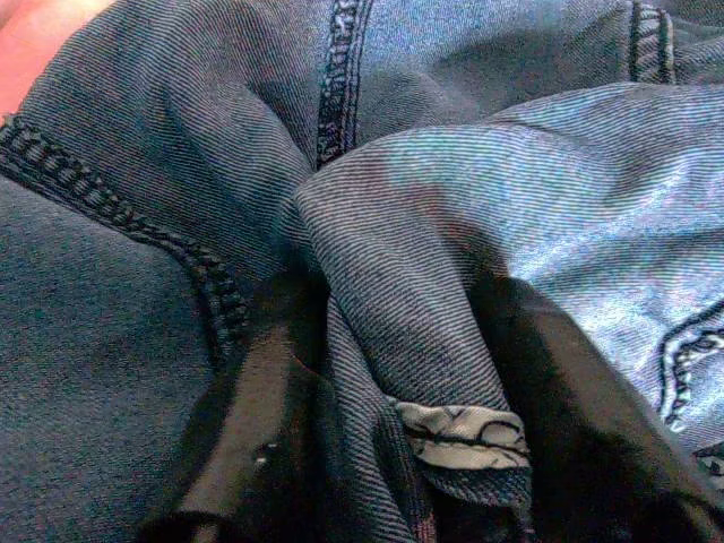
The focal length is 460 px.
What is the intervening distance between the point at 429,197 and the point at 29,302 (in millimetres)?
72

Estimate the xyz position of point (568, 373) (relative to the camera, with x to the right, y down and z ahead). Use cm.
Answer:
(2.7, 1.4, 6.0)

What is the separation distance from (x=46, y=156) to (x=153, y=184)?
2.1 cm

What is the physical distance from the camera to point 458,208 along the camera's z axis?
8.4 cm

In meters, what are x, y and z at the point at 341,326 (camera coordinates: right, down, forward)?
(-0.003, 0.009, 0.071)

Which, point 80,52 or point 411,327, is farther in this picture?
point 80,52

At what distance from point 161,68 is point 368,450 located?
0.269ft

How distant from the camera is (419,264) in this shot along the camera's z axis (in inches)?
2.97

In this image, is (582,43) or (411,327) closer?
(411,327)

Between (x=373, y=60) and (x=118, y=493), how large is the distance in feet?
0.335

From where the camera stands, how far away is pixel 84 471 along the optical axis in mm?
72

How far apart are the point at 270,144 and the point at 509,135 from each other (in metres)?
0.046

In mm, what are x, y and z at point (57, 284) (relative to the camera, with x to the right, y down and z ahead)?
(-55, 3, 83)

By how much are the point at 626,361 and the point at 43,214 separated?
0.405 feet

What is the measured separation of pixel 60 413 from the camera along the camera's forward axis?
0.074m

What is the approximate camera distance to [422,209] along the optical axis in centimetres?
8.2

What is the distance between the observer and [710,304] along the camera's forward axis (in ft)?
0.314

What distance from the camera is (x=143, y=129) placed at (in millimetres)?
97

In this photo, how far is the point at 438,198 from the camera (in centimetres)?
8.3

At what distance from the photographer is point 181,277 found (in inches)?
3.77
